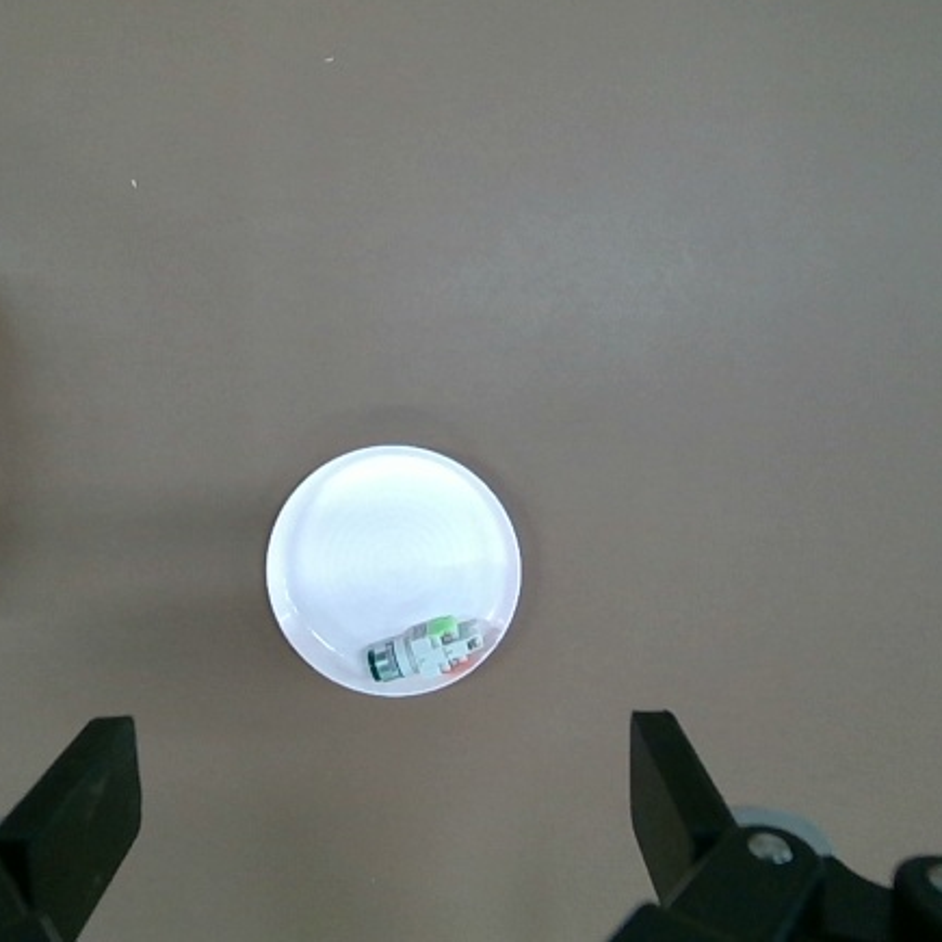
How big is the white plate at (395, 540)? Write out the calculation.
True size ≈ 18.3 cm
Edge pixels: (267, 571), (518, 571)
Size in the image = 518 − 267 = 251 px
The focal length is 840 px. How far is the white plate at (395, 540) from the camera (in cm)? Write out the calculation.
Depth = focal length × true size ÷ size in the image = 840 × 18.3 ÷ 251 = 61.2 cm
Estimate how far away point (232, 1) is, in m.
0.597
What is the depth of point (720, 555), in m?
0.620
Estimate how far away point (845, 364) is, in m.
0.610
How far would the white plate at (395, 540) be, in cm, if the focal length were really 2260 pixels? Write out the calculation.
Depth = focal length × true size ÷ size in the image = 2260 × 18.3 ÷ 251 = 164.8 cm
